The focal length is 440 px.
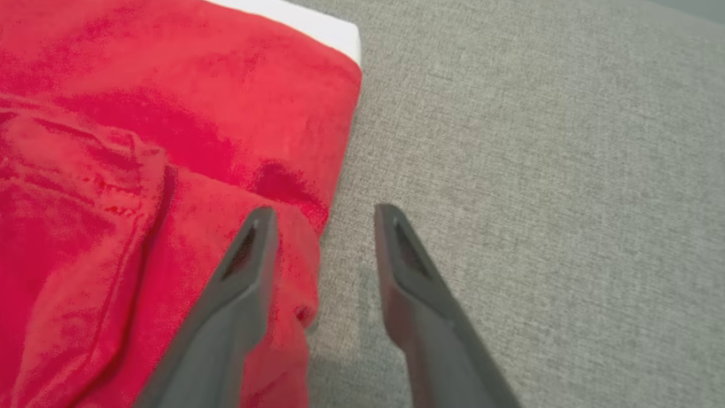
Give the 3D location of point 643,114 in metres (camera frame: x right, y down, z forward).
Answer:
(0.122, -0.039, 0.203)

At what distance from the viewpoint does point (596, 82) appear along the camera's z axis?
0.682 feet

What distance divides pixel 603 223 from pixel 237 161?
138 mm

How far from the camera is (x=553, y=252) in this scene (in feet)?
0.554

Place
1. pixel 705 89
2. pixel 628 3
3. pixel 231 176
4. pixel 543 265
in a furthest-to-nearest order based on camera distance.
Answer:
pixel 628 3 → pixel 705 89 → pixel 543 265 → pixel 231 176

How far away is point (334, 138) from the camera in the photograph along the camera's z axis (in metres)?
0.162

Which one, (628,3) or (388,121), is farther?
(628,3)

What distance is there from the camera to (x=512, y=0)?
0.230m

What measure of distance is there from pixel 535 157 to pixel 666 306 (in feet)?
0.225

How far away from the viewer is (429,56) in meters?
0.200

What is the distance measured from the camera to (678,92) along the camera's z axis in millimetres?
214

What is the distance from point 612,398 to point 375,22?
6.84 inches

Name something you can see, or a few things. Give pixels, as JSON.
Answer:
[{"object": "shorts", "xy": [77, 157]}]

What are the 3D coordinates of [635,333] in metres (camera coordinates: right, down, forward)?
(0.093, 0.044, 0.162)

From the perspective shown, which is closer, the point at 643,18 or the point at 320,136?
the point at 320,136

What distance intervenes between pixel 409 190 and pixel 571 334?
0.238ft

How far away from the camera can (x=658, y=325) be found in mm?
164

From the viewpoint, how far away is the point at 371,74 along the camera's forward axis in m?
0.190
